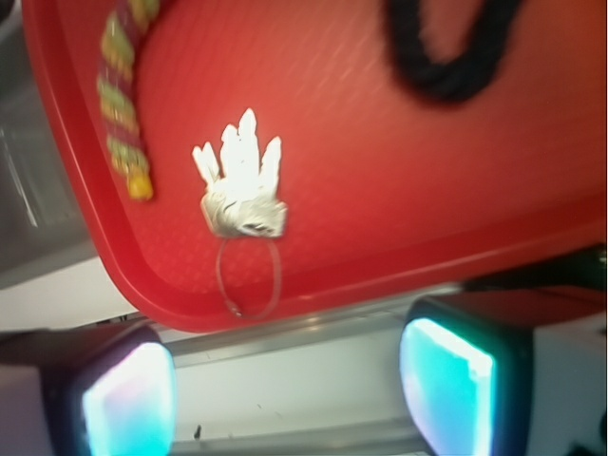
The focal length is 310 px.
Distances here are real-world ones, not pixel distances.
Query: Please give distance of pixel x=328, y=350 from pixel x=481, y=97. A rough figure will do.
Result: 160 mm
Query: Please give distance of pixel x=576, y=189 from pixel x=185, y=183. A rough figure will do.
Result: 209 mm
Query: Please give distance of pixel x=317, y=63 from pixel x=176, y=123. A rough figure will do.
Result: 83 mm
